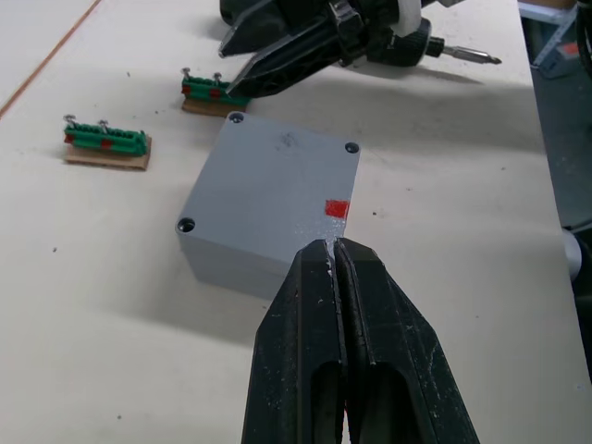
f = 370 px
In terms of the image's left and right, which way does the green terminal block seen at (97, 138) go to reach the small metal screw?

right

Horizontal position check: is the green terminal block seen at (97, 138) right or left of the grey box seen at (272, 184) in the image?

left

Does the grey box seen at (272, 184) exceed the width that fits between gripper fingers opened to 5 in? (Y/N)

N

